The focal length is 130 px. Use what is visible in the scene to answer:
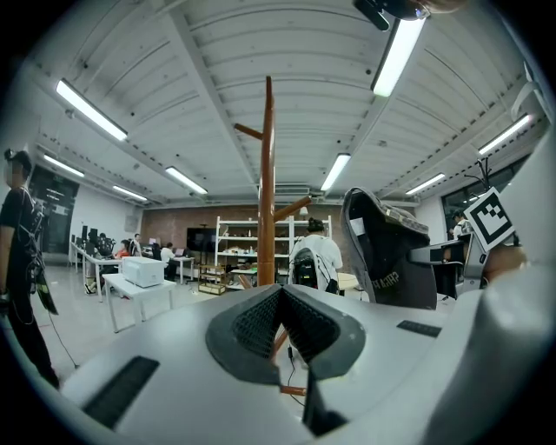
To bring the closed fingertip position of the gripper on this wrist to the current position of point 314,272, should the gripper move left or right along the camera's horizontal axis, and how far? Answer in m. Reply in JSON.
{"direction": "right", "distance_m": 0.295}

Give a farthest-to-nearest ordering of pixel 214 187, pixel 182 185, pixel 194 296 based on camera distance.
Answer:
pixel 214 187, pixel 182 185, pixel 194 296

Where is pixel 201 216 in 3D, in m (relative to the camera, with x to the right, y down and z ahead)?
(-2.596, -0.140, 3.953)

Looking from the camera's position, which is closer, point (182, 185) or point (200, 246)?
point (182, 185)

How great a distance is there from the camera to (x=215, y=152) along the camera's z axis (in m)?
2.107

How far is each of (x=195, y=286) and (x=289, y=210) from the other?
160.01 inches

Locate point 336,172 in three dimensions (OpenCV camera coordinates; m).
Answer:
(0.998, -0.856, 2.128)

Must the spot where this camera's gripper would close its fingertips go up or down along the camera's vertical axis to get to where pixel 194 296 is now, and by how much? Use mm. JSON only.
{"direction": "down", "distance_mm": 1647}

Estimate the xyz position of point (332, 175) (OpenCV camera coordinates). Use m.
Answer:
(0.953, -0.838, 2.223)

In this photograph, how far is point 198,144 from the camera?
6.068ft

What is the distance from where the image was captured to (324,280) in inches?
43.22

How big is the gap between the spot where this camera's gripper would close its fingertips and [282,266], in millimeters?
3316

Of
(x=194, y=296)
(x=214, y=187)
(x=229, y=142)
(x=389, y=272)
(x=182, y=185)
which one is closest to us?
(x=389, y=272)

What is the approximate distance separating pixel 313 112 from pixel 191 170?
2761 millimetres

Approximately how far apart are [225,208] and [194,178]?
4.372 feet

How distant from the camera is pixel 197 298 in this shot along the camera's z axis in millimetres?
2342

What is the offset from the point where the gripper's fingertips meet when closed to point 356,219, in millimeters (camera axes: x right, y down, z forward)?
(137, -56, 117)

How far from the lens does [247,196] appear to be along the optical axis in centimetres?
402.8

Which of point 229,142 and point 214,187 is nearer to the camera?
point 229,142

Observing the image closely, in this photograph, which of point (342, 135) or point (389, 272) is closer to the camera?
point (389, 272)

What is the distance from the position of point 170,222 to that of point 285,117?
4933mm

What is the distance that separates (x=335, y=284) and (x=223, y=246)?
324.6cm

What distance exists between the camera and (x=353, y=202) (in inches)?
8.73

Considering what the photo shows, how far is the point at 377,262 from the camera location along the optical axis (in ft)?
0.732

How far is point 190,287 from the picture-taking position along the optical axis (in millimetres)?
2926

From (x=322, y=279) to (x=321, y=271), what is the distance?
7.1cm

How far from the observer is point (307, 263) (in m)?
1.135
